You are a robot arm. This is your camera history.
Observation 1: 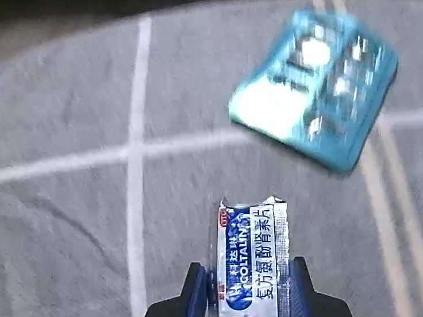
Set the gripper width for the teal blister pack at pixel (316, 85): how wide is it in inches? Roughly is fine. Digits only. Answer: 3
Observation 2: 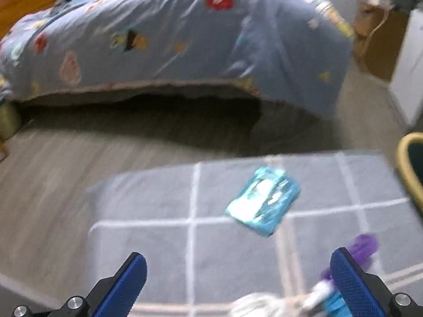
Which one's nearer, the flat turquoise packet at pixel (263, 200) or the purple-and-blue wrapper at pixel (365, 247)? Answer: purple-and-blue wrapper
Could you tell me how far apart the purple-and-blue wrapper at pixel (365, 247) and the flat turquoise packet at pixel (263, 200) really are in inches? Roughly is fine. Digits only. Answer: 6
